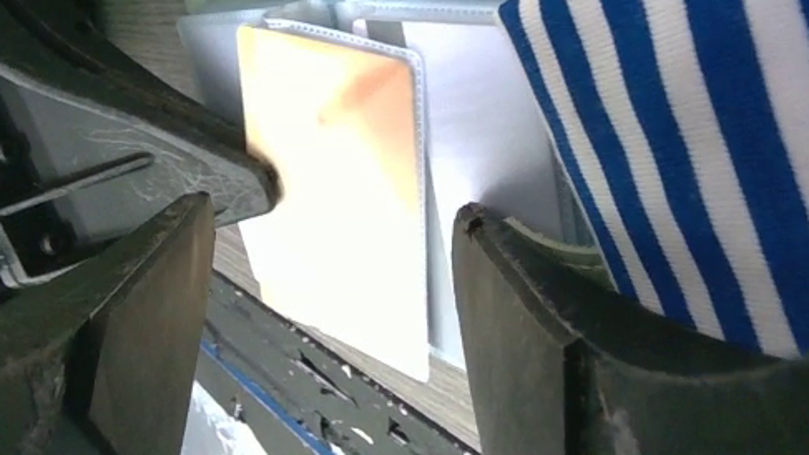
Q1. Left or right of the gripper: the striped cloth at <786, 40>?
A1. right

